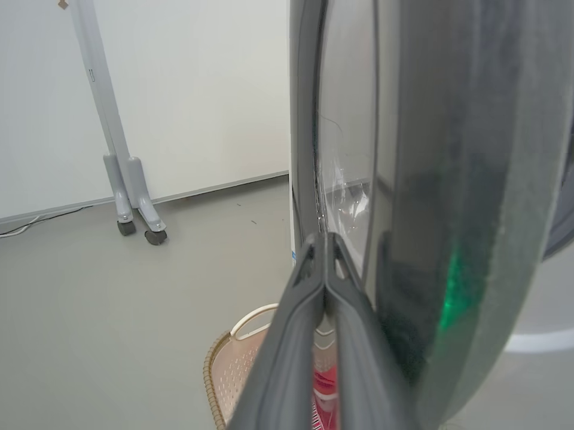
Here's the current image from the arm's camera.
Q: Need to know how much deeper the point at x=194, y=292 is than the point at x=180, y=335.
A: The point at x=194, y=292 is farther by 12 cm.
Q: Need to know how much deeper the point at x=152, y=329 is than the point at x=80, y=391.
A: The point at x=152, y=329 is farther by 11 cm.
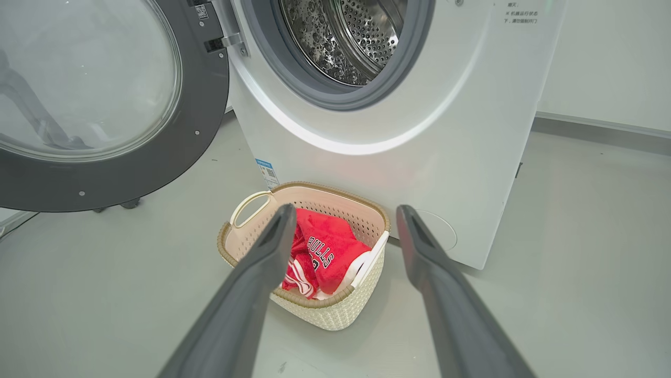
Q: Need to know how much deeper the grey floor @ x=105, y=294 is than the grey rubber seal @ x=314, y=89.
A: The grey floor @ x=105, y=294 is farther by 15 cm.
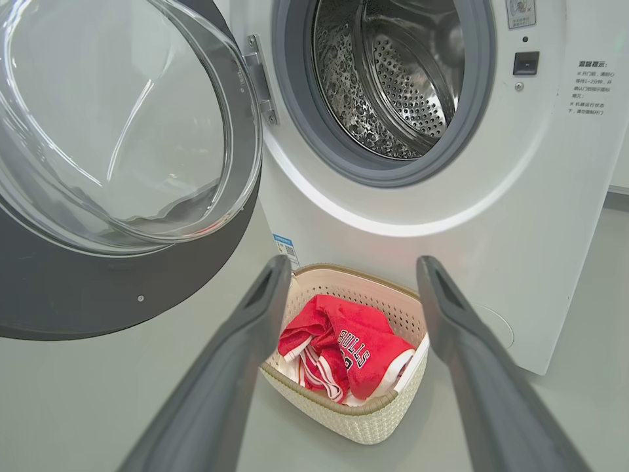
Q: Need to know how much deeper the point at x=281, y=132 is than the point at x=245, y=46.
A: The point at x=281, y=132 is farther by 8 cm.
